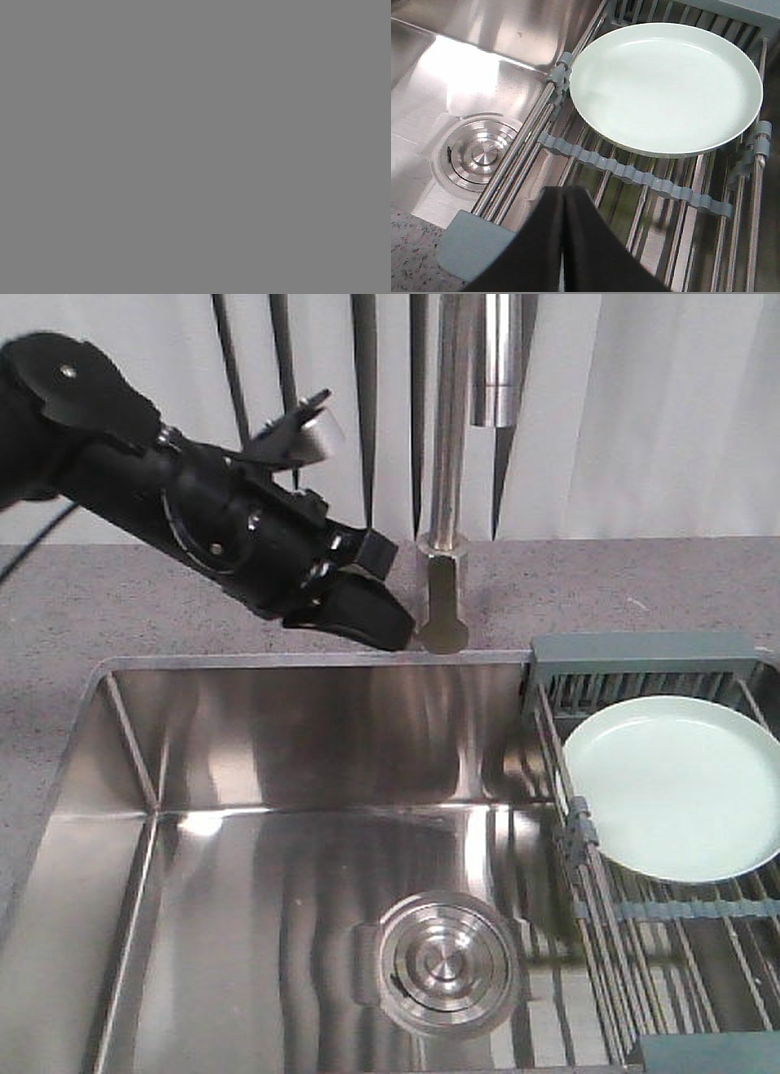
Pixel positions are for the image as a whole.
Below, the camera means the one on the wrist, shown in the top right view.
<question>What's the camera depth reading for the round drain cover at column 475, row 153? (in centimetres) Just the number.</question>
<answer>52.4</answer>
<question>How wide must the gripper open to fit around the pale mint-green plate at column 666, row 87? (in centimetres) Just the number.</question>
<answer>17.6</answer>
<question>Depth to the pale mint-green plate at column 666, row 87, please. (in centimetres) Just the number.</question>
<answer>41.1</answer>
